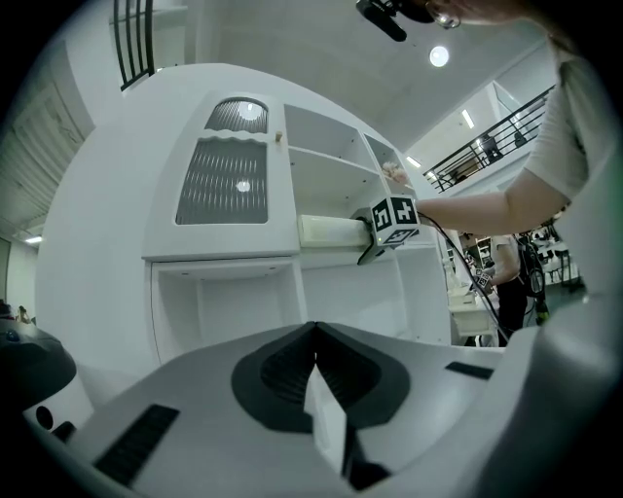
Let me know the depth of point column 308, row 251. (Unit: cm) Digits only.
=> 30.3
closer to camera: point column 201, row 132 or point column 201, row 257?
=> point column 201, row 257
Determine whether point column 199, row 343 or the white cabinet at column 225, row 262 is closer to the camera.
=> white cabinet at column 225, row 262
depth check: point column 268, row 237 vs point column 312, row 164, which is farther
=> point column 312, row 164
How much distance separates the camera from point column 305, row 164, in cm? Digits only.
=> 43.2
